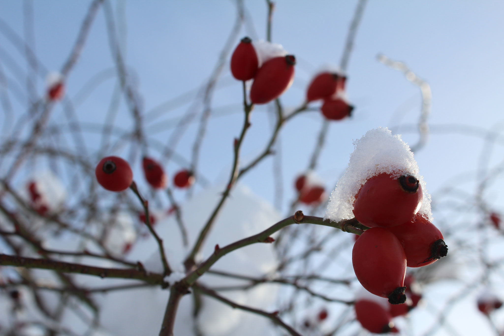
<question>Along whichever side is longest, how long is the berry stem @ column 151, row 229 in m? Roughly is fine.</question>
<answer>0.03 m</answer>
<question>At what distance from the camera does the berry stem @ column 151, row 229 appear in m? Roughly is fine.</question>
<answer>0.12 m</answer>
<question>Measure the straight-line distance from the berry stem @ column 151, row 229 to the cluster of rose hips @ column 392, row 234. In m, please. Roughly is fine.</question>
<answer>0.08 m</answer>
